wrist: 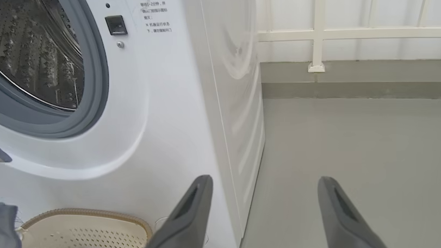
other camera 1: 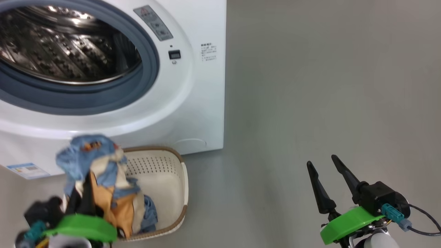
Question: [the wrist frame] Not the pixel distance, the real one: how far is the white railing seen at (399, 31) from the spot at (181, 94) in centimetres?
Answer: 83.9 cm.

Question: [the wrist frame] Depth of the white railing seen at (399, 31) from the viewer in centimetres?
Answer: 81.1 cm.

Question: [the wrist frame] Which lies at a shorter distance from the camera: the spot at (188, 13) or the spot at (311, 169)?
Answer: The spot at (188, 13).

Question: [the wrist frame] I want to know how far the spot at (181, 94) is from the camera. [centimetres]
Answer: 31.7 cm.

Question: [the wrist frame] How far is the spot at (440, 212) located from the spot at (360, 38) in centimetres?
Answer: 59.8 cm.

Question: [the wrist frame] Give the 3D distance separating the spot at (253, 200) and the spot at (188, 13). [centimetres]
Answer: 43.7 cm.

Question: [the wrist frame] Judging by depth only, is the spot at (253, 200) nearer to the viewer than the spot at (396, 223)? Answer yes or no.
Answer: No.

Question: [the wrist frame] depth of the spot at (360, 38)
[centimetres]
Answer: 84.7 cm.

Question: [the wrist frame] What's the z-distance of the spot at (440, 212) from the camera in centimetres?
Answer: 46.7 cm.

